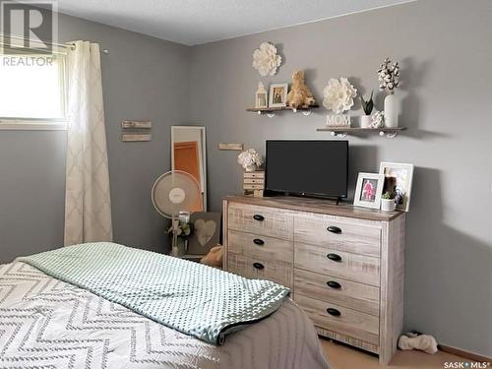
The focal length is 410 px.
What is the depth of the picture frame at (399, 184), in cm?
285.9
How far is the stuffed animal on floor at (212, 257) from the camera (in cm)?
355.3
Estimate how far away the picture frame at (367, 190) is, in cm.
294.5
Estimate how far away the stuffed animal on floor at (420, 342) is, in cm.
281.6
